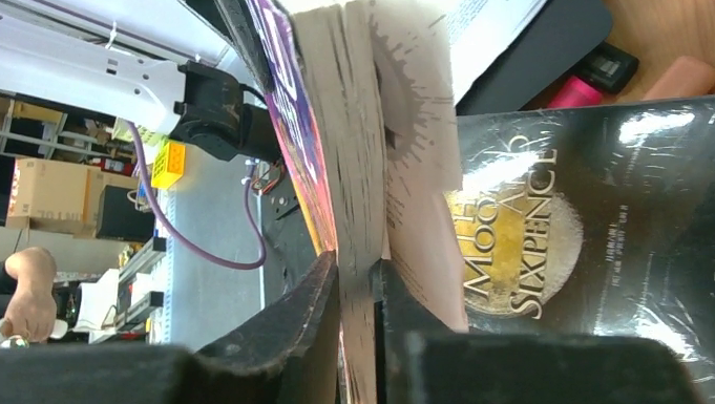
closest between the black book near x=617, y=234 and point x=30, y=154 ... The black book near x=617, y=234
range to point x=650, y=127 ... 22.2 centimeters
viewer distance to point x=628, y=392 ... 3.1 centimeters
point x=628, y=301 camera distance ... 22.3 centimeters
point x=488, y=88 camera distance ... 32.1 centimeters
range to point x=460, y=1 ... 36.2 centimeters
